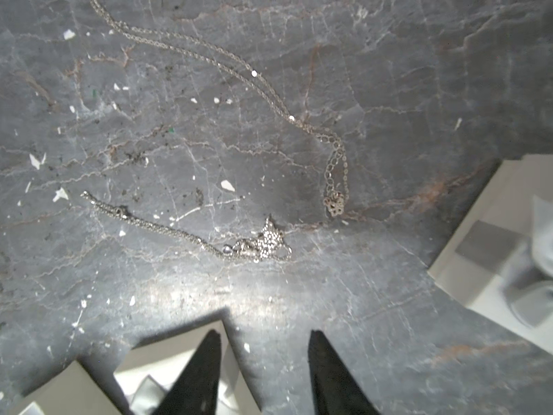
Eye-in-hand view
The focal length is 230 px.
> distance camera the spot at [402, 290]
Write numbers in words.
fifteen centimetres
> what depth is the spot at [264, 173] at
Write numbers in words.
fourteen centimetres
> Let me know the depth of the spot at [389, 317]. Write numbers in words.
fifteen centimetres
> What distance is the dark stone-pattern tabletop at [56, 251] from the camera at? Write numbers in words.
fifteen centimetres
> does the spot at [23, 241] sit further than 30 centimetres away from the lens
nope
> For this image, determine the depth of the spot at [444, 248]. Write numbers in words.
fourteen centimetres
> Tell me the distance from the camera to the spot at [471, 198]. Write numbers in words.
fourteen centimetres
